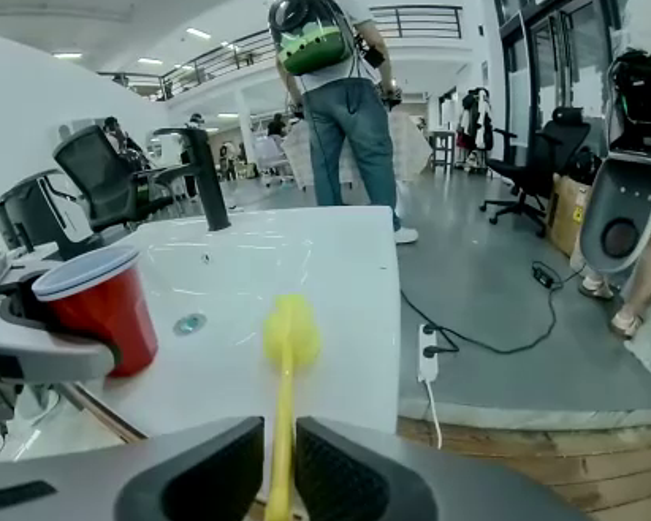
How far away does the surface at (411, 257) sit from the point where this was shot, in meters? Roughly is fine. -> 1.37 m
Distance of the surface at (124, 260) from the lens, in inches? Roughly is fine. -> 4 in
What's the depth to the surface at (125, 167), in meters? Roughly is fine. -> 1.08 m
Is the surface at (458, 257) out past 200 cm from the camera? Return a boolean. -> false
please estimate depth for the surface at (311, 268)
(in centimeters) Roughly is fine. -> 27 cm
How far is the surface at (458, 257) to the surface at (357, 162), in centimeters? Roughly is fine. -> 79 cm
